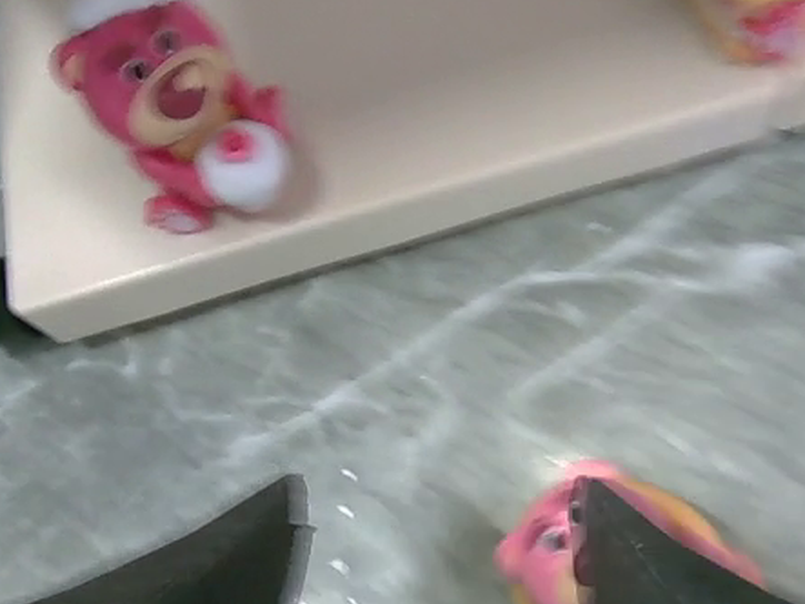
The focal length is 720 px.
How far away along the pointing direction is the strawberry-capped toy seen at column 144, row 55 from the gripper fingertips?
about 0.080m

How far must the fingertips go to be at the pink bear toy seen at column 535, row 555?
about 0.035m

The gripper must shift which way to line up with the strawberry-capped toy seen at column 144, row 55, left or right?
left

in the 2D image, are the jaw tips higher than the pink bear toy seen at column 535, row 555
yes

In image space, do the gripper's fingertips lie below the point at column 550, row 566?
no

